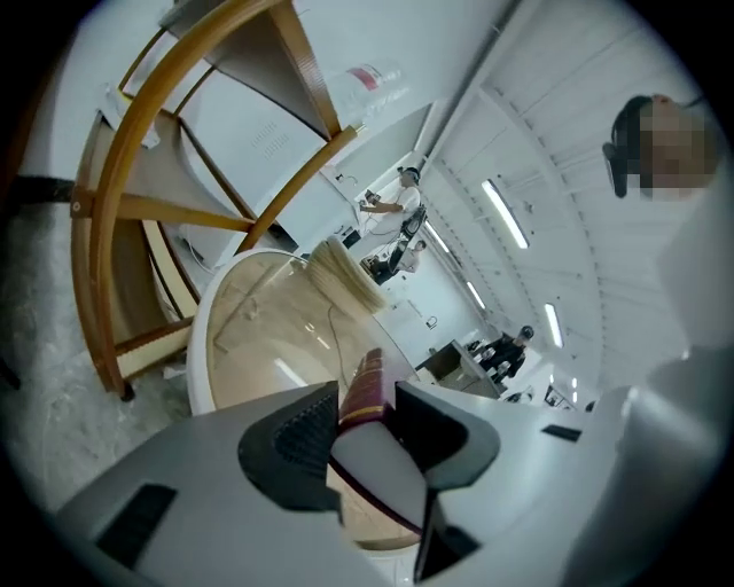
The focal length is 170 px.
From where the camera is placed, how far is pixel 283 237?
1.807 m

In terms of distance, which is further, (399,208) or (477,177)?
(477,177)

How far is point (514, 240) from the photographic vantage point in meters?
2.764

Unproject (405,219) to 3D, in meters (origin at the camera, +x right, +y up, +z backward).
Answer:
(0.439, 0.864, -1.846)

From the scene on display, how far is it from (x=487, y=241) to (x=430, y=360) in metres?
2.989

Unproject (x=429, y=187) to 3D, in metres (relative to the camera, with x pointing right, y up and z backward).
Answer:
(1.702, 2.936, -4.103)

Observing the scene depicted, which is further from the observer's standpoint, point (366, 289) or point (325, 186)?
point (325, 186)

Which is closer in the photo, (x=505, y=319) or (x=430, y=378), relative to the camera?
(x=430, y=378)

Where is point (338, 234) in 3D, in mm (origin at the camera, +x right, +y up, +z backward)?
(-320, 713, -1937)

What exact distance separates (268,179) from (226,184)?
0.354 m

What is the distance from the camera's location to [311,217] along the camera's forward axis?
140.1 centimetres

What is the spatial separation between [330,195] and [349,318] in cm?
133.9

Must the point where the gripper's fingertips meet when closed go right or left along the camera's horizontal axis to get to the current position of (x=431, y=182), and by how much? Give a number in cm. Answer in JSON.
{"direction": "right", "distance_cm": 166.1}

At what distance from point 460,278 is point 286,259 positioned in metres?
5.812

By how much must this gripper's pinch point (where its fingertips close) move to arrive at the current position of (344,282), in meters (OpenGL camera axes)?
(-0.054, 0.081, -0.253)

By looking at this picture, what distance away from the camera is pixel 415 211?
182.1cm

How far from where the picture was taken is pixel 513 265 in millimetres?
3299

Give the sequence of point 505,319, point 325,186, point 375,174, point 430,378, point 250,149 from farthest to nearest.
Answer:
1. point 505,319
2. point 375,174
3. point 430,378
4. point 325,186
5. point 250,149

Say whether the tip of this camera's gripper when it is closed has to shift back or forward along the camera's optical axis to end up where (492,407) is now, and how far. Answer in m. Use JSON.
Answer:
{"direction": "back", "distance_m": 0.054}

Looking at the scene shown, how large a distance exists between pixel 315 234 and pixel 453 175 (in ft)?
11.234

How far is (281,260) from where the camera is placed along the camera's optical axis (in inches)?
13.05

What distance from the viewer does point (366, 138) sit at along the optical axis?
136.8 centimetres

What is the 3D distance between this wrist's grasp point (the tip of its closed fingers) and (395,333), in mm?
3761

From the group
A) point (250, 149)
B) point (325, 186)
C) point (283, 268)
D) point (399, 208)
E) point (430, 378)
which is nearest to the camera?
point (283, 268)

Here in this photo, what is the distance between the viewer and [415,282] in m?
5.406

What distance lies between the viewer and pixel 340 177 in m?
1.624

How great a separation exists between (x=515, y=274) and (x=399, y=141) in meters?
3.758
